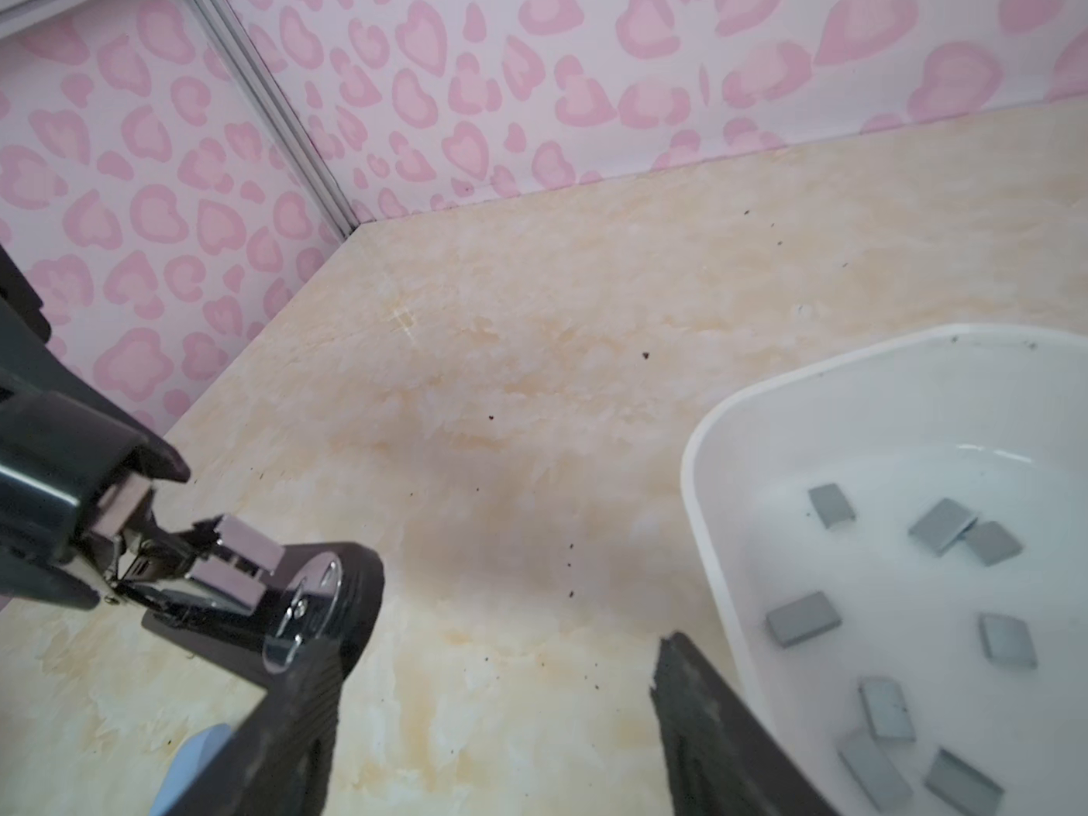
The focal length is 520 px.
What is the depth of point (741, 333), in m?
0.36
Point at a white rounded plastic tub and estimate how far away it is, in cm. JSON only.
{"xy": [692, 465], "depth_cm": 23.0}
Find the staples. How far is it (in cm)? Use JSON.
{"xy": [800, 618], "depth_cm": 22.6}
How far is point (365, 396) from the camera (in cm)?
49.9
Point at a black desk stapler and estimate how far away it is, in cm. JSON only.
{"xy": [236, 585], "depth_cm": 11.0}
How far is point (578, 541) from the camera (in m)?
0.30
